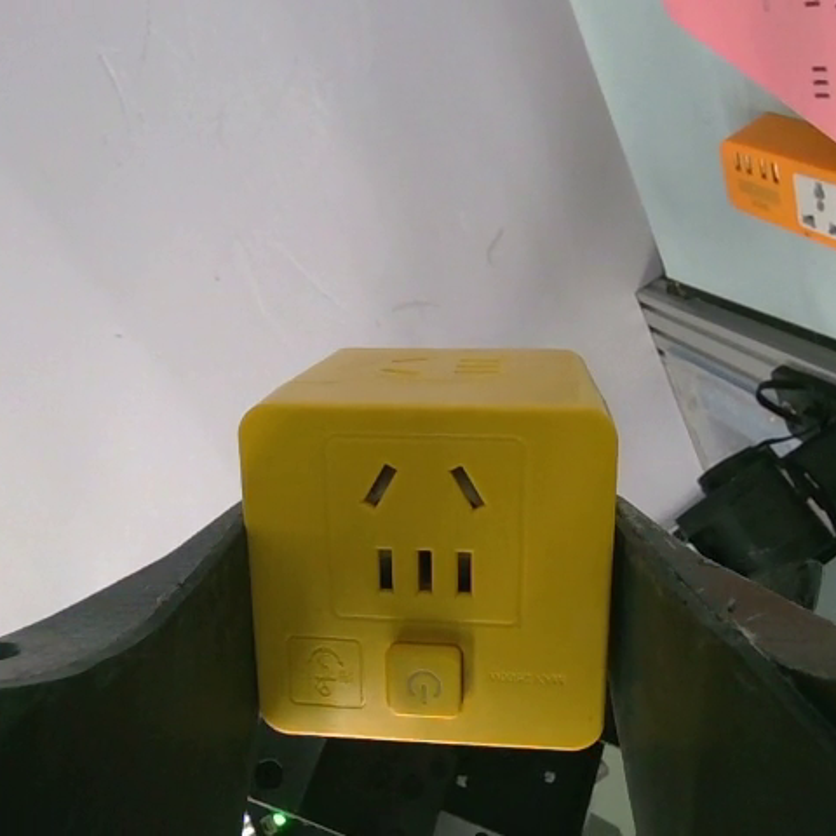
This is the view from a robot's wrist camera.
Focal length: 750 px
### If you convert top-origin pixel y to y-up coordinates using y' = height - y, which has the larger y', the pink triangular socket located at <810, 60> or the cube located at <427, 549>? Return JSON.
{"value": "the pink triangular socket"}

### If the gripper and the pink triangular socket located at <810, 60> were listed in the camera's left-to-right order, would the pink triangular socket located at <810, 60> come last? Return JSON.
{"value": "yes"}

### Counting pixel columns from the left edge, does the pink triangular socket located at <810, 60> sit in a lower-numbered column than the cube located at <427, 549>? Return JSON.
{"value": "no"}

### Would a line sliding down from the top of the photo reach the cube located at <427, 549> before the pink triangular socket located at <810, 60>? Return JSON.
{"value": "no"}

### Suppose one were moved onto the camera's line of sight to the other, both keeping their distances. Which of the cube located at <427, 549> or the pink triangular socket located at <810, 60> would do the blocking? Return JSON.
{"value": "the cube"}

